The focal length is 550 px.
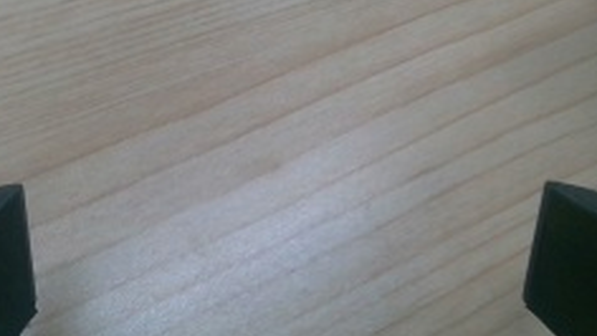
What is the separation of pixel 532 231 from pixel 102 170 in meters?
0.097

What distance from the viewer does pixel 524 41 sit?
157mm

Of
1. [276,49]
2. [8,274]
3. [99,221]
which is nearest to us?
[8,274]

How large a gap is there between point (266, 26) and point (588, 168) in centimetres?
8.5

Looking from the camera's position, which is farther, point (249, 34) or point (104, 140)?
point (249, 34)

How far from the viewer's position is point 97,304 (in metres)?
0.103

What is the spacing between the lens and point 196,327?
0.347ft

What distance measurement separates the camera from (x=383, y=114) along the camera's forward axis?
0.137m

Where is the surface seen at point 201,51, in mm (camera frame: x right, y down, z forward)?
(-25, -29, 135)

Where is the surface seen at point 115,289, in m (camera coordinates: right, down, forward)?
(-0.037, 0.024, 0.105)

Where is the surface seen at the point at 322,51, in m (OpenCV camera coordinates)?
(0.006, -0.030, 0.142)

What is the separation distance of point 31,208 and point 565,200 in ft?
0.324

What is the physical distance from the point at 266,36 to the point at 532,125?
69 millimetres

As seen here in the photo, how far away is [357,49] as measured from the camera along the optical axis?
0.475ft

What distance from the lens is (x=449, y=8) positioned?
6.20 inches

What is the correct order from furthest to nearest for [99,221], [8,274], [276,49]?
[276,49], [99,221], [8,274]

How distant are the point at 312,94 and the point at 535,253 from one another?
61 mm

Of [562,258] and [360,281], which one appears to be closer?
[562,258]

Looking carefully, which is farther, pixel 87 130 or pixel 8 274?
pixel 87 130

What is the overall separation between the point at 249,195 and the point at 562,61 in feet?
0.309

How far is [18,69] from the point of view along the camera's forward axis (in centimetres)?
12.3

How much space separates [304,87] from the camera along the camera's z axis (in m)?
0.136

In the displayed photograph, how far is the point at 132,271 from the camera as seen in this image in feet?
0.354
